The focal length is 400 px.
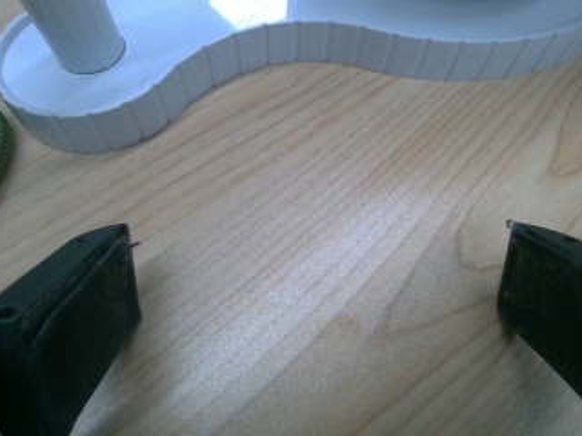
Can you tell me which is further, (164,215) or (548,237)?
(164,215)

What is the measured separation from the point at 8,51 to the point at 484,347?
157mm

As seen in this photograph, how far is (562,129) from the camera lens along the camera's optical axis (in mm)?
125

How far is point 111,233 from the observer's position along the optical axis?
7.8 centimetres

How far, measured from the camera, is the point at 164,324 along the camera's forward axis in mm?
94

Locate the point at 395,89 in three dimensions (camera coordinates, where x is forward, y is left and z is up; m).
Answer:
(0.130, -0.034, 0.042)

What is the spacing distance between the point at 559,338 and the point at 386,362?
0.03m

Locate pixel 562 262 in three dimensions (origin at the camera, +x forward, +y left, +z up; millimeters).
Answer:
(70, -47, -8)

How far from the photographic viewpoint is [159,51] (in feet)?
0.39

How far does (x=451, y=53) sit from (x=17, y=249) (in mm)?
139

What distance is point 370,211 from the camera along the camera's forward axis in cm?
10.9

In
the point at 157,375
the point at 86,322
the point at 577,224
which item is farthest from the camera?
the point at 577,224

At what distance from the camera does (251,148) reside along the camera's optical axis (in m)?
0.12

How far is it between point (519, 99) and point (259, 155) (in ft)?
0.29

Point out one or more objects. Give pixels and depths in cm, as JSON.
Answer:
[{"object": "post", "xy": [75, 29], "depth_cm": 10.3}]

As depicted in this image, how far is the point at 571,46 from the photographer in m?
0.14

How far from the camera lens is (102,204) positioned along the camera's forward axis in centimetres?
10.8

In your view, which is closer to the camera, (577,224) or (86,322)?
(86,322)
